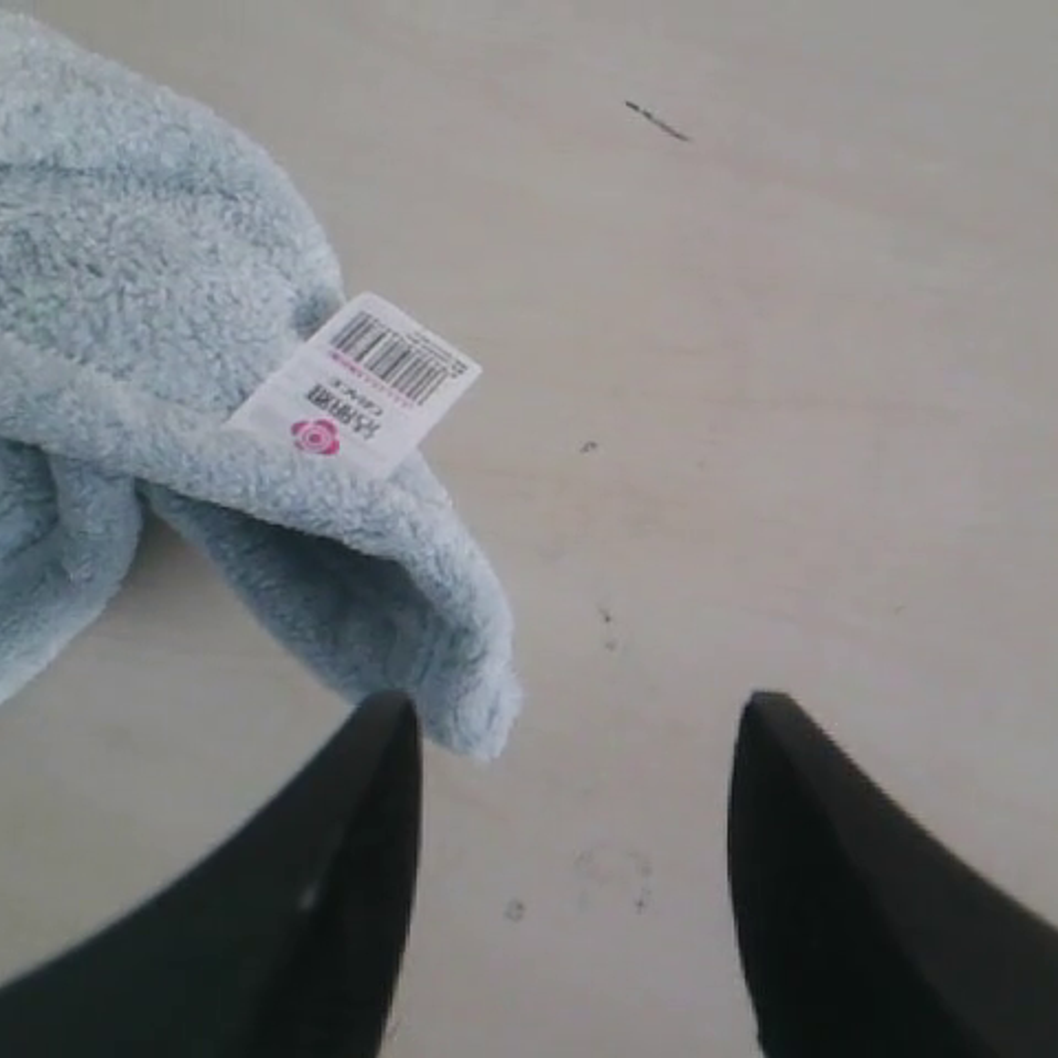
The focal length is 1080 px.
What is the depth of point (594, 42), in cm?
25.0
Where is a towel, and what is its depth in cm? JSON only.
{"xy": [109, 265], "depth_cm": 20.1}
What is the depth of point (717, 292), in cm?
23.7
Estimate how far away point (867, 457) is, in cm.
22.8
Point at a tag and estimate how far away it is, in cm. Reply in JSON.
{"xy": [373, 384], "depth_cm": 20.9}
